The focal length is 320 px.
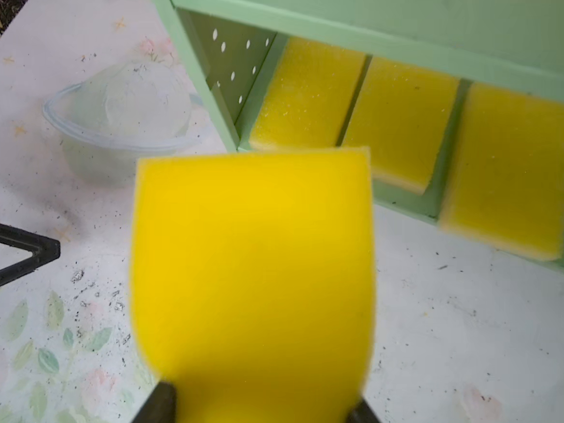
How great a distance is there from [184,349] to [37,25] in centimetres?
66.2

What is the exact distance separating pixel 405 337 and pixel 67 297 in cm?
39.5

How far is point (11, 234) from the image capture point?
9.71 inches

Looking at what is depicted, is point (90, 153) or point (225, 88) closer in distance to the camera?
point (225, 88)

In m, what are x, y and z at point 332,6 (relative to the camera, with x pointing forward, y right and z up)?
(0.127, 0.019, 0.075)

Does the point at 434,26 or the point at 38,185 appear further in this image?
the point at 38,185

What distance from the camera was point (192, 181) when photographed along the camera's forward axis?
9.4cm

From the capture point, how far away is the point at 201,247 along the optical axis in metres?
0.087

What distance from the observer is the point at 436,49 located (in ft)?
0.392

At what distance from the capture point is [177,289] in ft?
0.279

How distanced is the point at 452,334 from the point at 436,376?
43 mm

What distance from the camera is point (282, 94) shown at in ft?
0.874

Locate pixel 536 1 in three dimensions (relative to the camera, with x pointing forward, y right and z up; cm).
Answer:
(12.0, 8.8, 6.9)

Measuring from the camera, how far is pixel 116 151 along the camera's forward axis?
1.420ft

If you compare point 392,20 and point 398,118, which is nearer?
point 392,20

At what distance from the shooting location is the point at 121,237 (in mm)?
400

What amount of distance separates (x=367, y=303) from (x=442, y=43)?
9.2cm

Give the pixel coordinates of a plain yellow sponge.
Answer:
(251, 256)
